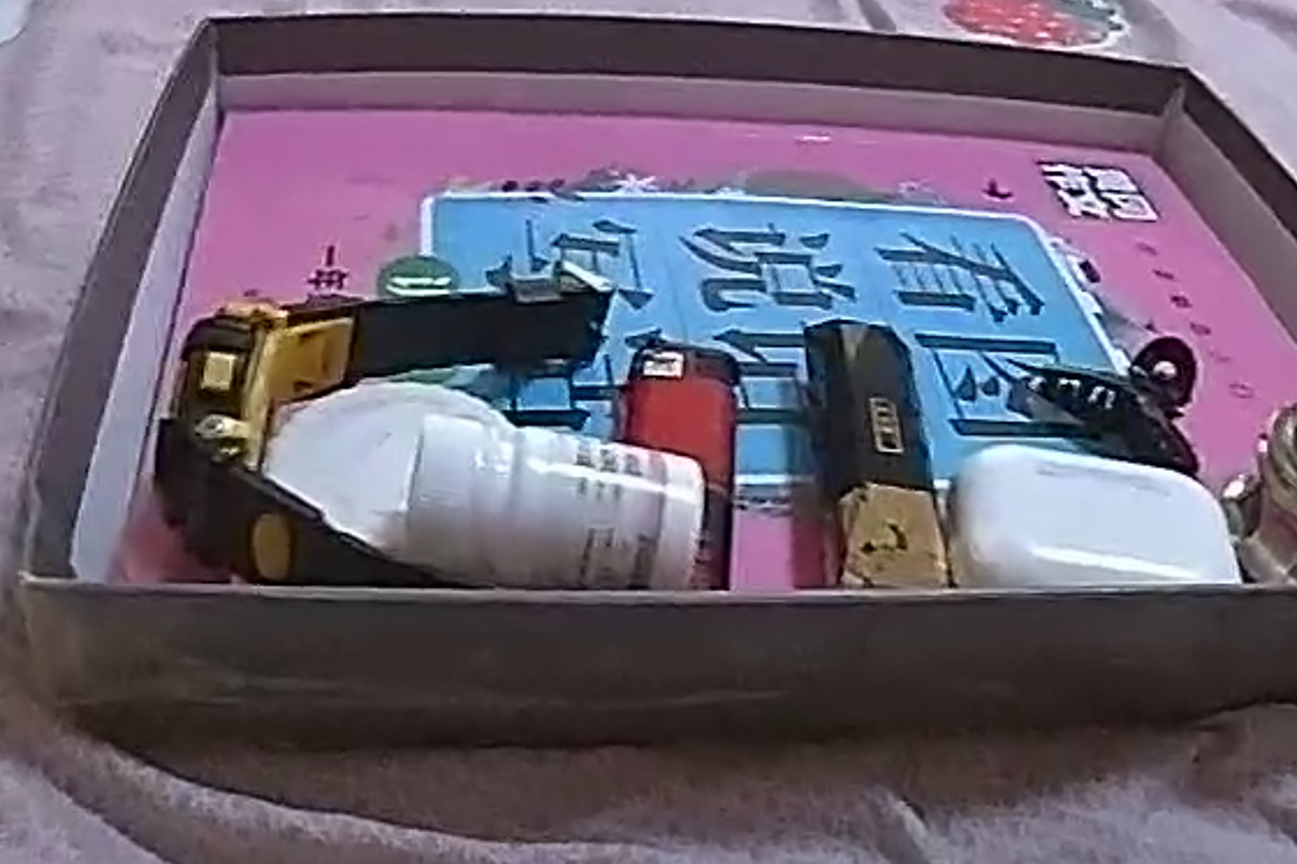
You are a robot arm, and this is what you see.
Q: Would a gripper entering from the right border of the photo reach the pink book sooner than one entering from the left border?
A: no
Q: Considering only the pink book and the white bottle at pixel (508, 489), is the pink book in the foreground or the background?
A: the background
